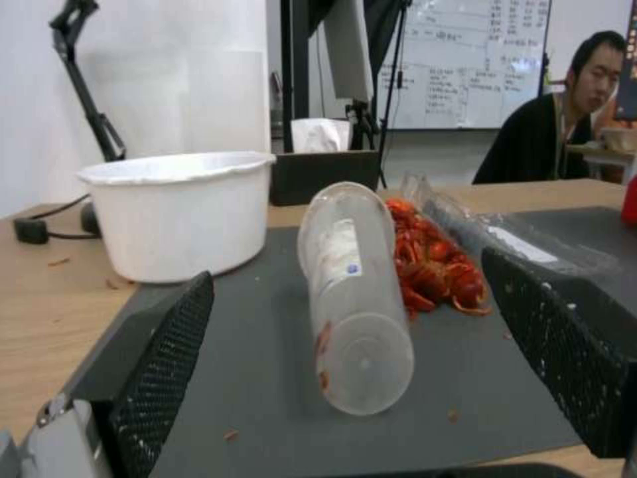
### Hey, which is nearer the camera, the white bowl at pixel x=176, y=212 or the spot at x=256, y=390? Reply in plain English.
Pretty sure it's the spot at x=256, y=390.

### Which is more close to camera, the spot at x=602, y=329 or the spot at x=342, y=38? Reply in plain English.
The spot at x=602, y=329 is closer to the camera.

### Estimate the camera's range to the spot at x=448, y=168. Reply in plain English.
Estimated at 286.6 centimeters.

